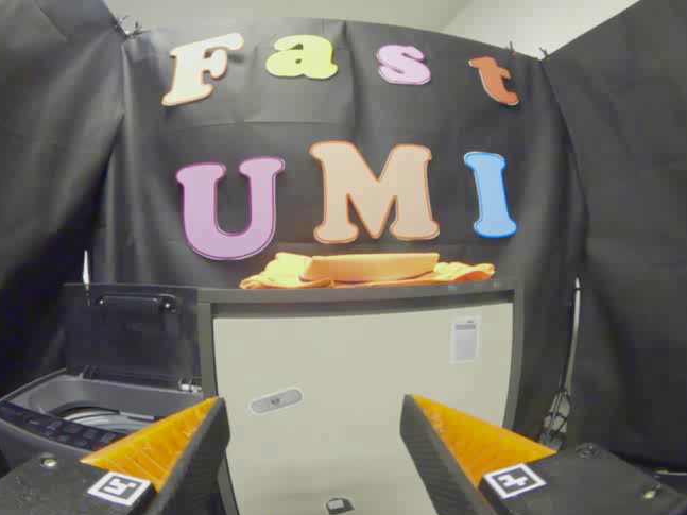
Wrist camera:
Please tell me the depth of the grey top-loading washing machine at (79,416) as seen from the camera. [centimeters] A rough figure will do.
Approx. 47 centimeters
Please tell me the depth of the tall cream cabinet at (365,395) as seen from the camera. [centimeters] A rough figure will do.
Approx. 35 centimeters
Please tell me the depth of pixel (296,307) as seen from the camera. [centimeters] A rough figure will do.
Approx. 34 centimeters
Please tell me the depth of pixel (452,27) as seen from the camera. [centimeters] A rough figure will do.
Approx. 167 centimeters
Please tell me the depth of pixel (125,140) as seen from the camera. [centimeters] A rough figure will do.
Approx. 82 centimeters
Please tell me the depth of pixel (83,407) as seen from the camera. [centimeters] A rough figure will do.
Approx. 50 centimeters
